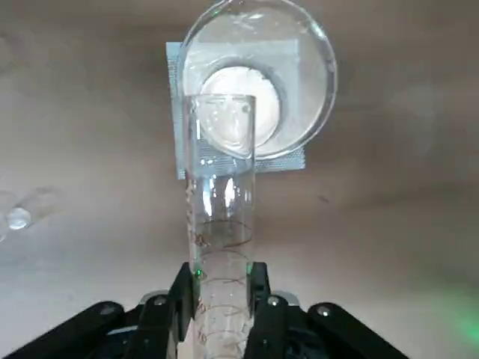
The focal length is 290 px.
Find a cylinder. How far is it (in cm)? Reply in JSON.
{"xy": [218, 121], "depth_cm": 11.6}
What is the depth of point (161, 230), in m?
0.418
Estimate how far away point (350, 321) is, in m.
0.096
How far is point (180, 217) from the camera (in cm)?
41.8
